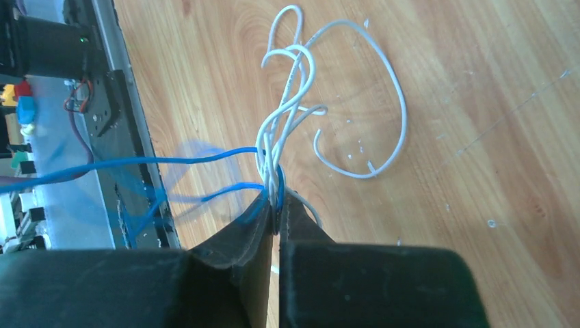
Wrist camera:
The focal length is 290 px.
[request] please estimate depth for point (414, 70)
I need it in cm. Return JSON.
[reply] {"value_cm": 12.9}
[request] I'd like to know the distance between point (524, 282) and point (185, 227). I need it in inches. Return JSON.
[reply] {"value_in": 9.6}
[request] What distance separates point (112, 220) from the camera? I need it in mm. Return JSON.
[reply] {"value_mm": 375}
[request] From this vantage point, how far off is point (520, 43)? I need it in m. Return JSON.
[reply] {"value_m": 0.105}
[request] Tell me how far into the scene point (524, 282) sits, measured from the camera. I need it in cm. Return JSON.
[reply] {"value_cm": 11.1}
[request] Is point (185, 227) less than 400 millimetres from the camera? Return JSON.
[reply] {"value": true}
